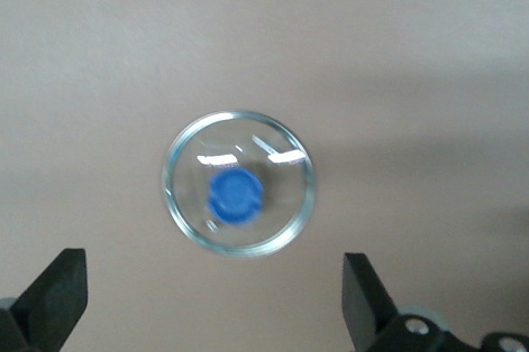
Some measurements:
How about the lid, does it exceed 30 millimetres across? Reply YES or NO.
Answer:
YES
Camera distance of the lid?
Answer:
453 millimetres
